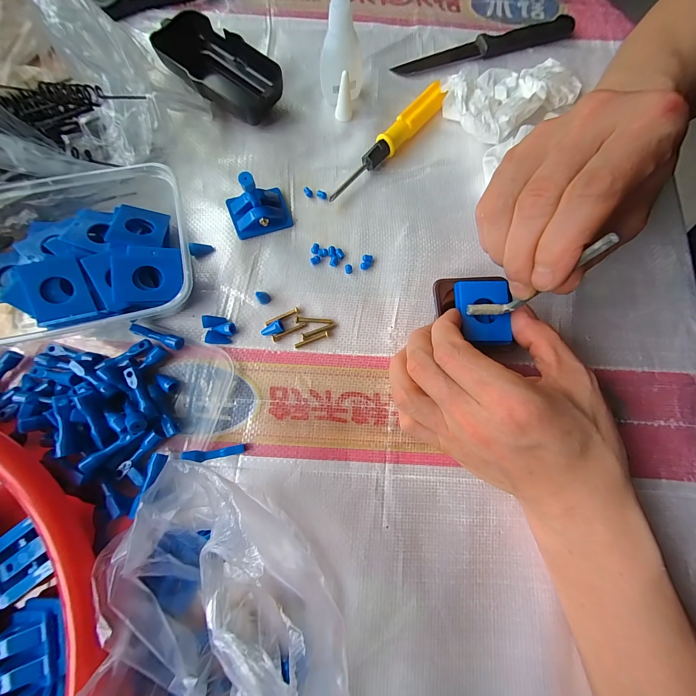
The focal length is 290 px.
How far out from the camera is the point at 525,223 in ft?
0.469

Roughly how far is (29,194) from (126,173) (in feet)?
0.214

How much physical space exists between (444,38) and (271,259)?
0.279 metres

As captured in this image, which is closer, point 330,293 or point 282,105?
point 330,293

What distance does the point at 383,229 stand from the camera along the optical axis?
0.238m

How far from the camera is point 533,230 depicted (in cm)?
14.2

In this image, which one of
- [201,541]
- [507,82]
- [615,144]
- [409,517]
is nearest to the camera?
[615,144]

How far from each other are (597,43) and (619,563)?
0.444m

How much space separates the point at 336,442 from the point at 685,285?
298mm

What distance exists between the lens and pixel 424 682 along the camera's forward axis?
177 mm

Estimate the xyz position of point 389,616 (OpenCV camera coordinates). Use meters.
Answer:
(0.026, 0.167, 0.183)

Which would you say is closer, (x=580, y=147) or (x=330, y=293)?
(x=580, y=147)

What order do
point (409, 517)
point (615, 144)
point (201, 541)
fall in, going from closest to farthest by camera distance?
point (615, 144)
point (201, 541)
point (409, 517)

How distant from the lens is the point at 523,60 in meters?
0.282

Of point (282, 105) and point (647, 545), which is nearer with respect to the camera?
point (647, 545)

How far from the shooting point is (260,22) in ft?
0.917

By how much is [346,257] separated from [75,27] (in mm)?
222

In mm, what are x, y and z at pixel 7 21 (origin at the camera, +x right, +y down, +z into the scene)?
(-252, -242, 217)

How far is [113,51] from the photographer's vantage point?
20.1cm

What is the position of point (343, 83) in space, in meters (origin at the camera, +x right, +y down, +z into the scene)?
(-0.003, -0.213, 0.236)

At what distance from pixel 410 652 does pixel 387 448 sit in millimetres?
120

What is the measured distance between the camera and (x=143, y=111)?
0.200m

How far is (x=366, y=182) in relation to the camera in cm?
24.6
